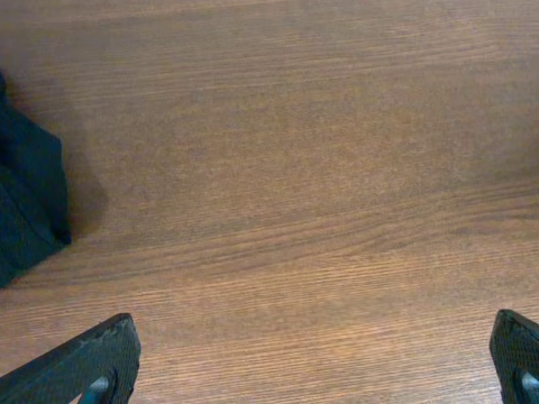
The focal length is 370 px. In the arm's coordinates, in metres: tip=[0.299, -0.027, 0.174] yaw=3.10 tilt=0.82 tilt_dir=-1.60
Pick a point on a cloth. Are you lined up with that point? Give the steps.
Cloth: pixel (14, 229)
Where the gripper would land if it went straight down: (319, 338)
Gap right in the picture: about -0.218 m
Gap up in the picture: about 0.069 m
Picture right, in the arm's axes = (cos(yaw), sin(yaw)) = (cos(3.10), sin(3.10)) = (-0.999, 0.042)
Picture up, in the arm's axes = (-sin(yaw), cos(yaw)) = (-0.042, -0.999)
Move = gap right * picture right + gap up * picture up = -0.218 * (-0.999, 0.042) + 0.069 * (-0.042, -0.999) = (0.215, -0.078) m
Target = tip + move = (0.299, -0.027) + (0.215, -0.078) = (0.514, -0.105) m
Distance to move = sqrt(0.215^2 + (-0.078)^2) = 0.229 m
Lined up (within 0.02 m)? 0.229 >= 0.02, so no
